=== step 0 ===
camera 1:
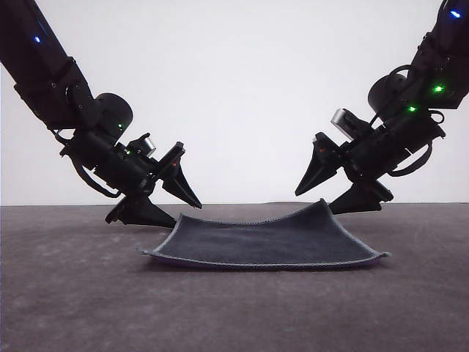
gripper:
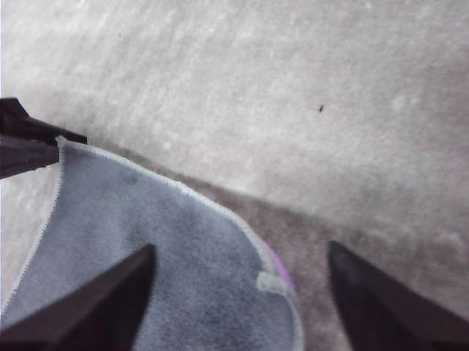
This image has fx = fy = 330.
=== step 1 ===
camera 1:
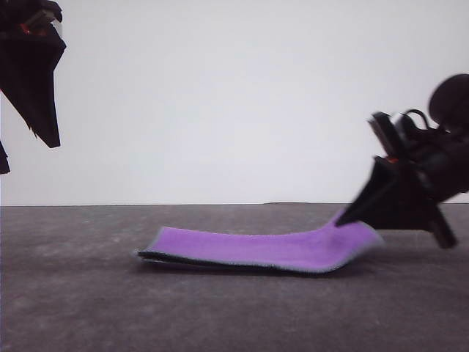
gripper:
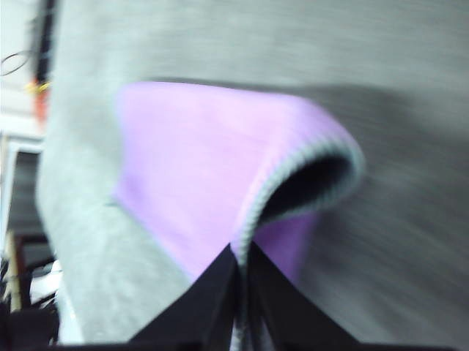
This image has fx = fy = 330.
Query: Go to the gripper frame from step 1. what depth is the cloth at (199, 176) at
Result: Close to 20.4 cm.
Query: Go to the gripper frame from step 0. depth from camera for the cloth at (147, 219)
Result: Approximately 21.8 cm.
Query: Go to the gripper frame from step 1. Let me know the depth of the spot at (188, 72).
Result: 24.0 cm or so.
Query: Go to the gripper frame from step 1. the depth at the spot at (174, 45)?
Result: The spot at (174, 45) sits about 26.0 cm away.
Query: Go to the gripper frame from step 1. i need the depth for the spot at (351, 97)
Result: It's roughly 13.2 cm from the lens.
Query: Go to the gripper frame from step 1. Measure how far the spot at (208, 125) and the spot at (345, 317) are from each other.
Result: Straight line: 12.6 cm.
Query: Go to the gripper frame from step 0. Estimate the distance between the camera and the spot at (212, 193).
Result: Somewhere near 19.6 cm.
